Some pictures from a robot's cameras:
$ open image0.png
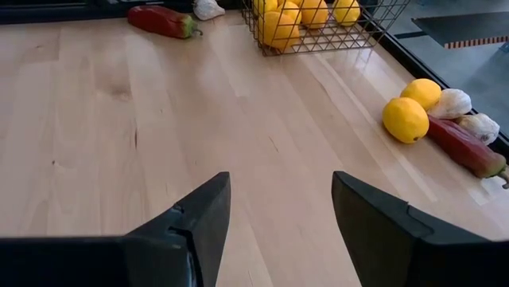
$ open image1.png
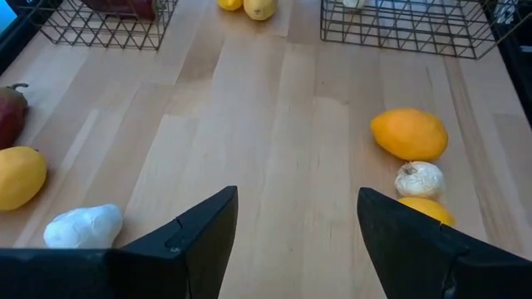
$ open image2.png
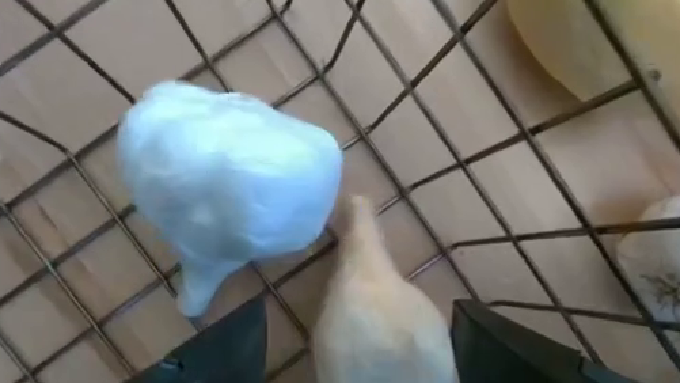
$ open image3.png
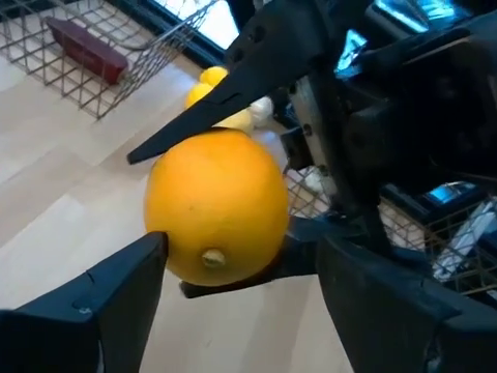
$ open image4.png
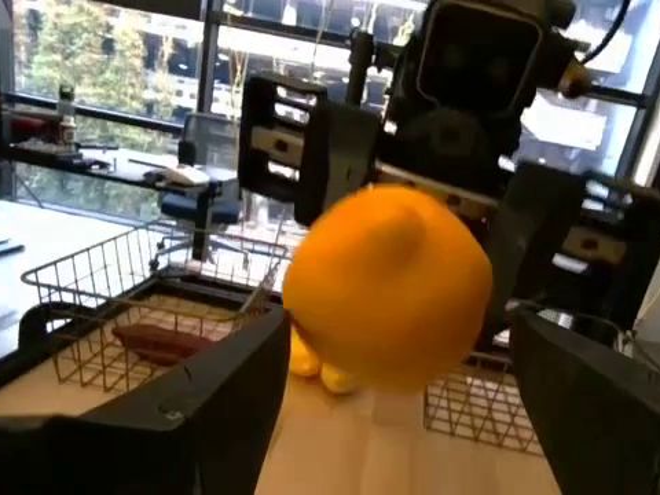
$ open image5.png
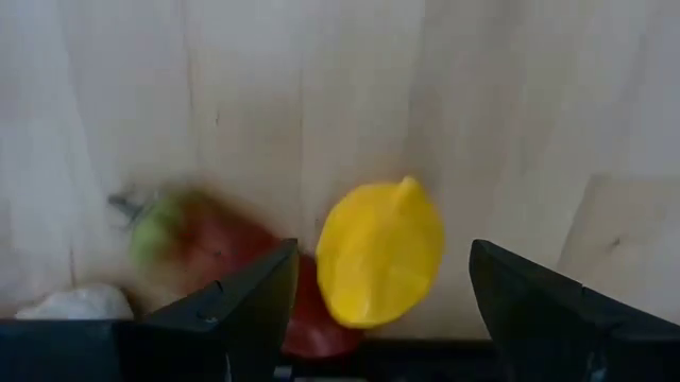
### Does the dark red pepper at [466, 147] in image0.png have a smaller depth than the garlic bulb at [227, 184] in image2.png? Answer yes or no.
No

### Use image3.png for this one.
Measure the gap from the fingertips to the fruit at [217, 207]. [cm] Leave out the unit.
1.5

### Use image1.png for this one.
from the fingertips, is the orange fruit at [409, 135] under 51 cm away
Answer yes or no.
Yes

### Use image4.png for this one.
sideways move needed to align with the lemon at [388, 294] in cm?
left: 0.5

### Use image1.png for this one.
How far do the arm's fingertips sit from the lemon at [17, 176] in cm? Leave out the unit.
29.0

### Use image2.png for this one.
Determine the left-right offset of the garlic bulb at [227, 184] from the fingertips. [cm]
left: 3.2

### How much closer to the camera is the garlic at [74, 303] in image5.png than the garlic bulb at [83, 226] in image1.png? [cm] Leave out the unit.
6.5

